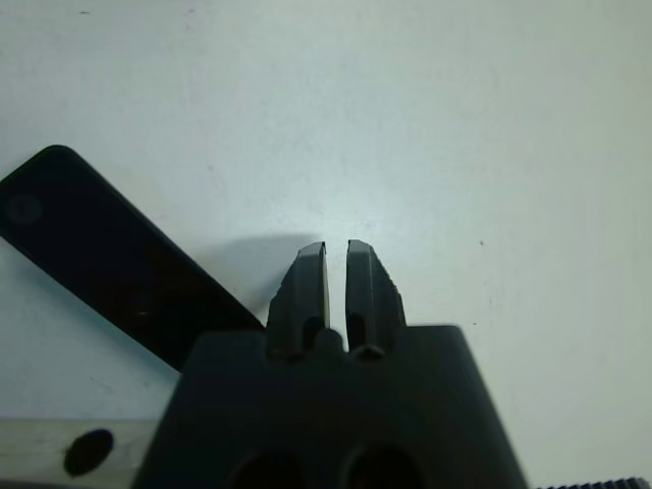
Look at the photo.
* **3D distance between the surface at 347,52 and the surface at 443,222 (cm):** 9.3
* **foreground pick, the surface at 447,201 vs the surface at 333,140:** surface at 333,140
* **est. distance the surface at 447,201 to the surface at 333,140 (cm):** 7.3
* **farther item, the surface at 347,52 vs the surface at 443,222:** surface at 443,222
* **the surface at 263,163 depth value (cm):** 11.7
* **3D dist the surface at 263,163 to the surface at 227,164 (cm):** 1.3
